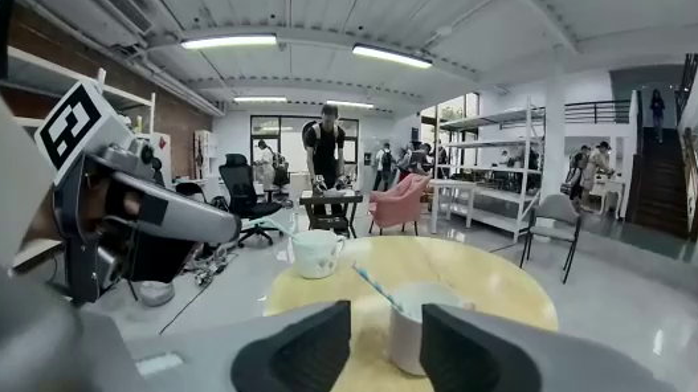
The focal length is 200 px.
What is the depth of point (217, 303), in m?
1.18
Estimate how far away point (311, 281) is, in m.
0.40
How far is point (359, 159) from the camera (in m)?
5.39
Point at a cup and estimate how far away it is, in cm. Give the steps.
Position in the image: (317, 249)
Edge pixels: (294, 254), (338, 254)
Apparent size = 338 - 294 = 44 px
True size ≈ 9.4 cm
Distance = focal length × true size / apparent size = 200 × 9.4 / 44 = 42.7 cm
